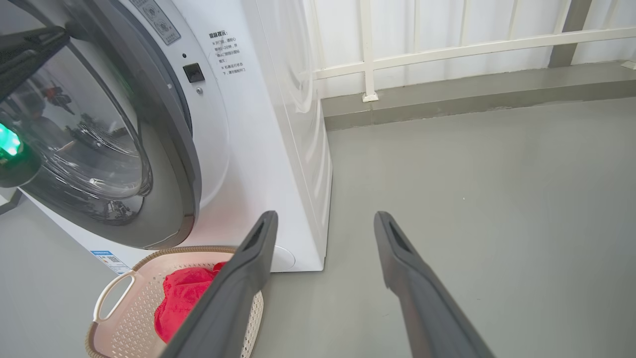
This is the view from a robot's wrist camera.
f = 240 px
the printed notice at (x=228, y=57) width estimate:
3.5 centimeters.
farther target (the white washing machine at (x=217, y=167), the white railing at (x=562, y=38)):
The white railing.
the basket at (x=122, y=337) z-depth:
46.6 centimeters.
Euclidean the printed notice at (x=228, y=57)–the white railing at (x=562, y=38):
138.3 centimeters.
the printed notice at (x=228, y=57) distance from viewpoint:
28.6 centimeters.
